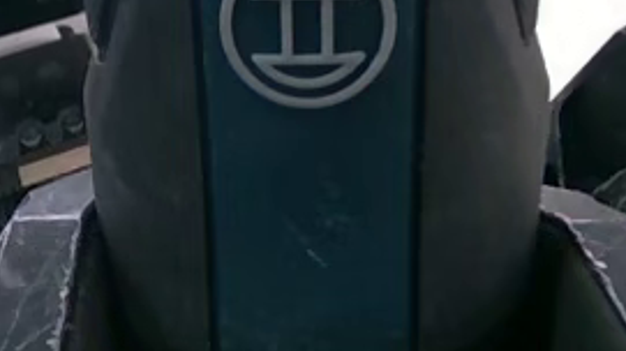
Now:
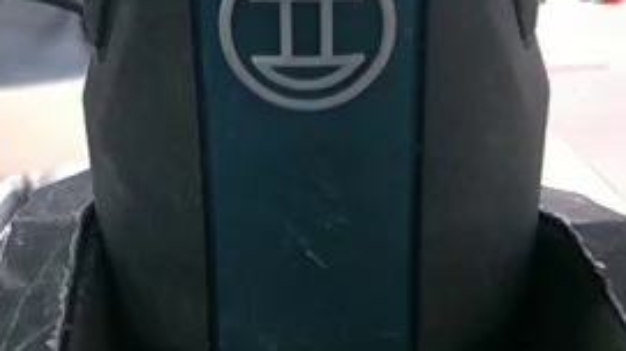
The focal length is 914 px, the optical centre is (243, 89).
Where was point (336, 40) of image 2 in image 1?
moved
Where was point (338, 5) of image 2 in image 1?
moved
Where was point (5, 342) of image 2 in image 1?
on the gripper
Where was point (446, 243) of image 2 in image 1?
on the gripper
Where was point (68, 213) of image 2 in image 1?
on the gripper
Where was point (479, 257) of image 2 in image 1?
on the gripper
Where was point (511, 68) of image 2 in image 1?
on the gripper
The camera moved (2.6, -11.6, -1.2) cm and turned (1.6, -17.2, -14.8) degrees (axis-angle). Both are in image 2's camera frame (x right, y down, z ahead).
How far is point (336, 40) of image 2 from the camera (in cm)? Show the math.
In image 1: it moved, so can't triangulate
Depth by eye ≈ 6.1 cm
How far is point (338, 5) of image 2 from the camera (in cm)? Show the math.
In image 1: it moved, so can't triangulate
Depth by eye ≈ 6.1 cm
